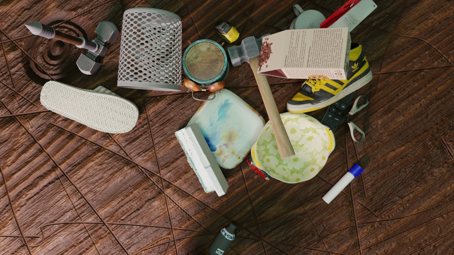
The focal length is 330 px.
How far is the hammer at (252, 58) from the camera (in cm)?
82.7
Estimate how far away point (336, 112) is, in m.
0.878
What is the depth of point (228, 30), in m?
0.826
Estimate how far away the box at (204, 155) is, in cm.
86.5
